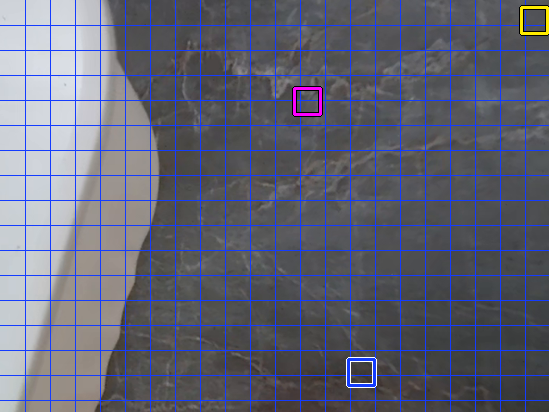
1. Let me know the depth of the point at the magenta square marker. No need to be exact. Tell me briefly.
6in from the camera.
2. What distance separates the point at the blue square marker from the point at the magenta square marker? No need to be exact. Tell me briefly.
The distance is about 3in.
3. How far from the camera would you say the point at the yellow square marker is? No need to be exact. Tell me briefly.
6in, roughly.
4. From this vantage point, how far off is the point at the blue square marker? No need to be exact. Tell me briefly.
Maybe 6in.
